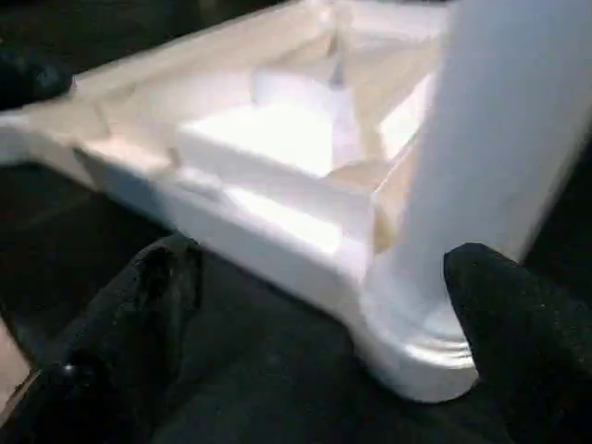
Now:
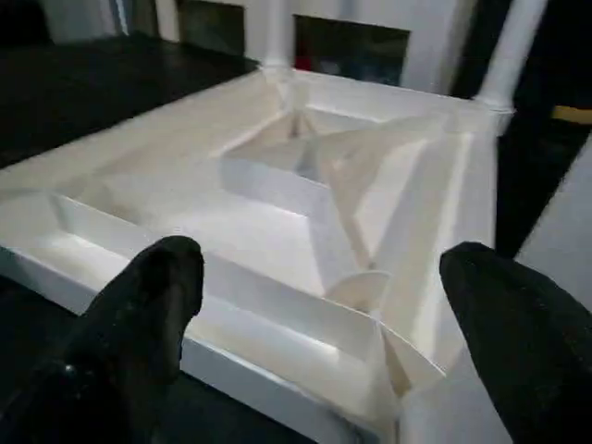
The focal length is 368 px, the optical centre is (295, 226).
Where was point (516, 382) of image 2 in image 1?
on the gripper
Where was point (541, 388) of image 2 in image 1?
on the gripper
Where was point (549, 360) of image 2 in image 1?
on the gripper
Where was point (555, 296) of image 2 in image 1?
on the gripper
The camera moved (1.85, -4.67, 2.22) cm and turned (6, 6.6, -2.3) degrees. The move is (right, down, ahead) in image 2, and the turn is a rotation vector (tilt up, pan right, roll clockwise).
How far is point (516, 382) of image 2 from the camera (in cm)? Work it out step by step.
Same point in image 1: it moves with the camera, so can't triangulate
Depth ≈ 7.8 cm
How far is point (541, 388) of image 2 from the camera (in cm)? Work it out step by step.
Same point in image 1: it moves with the camera, so can't triangulate
Depth ≈ 7.2 cm
